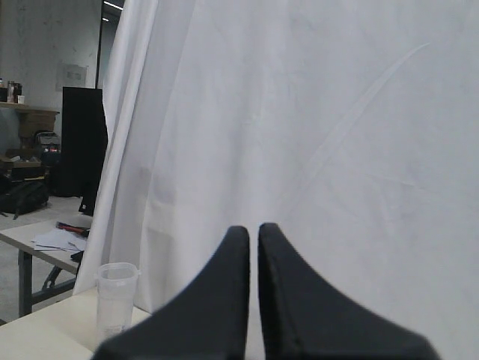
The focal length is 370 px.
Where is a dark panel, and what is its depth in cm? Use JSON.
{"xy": [82, 142], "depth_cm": 127.5}
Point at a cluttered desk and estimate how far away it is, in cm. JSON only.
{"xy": [34, 241], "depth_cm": 124.8}
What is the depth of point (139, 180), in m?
0.91
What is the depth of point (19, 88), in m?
3.95
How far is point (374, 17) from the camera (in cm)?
68.6
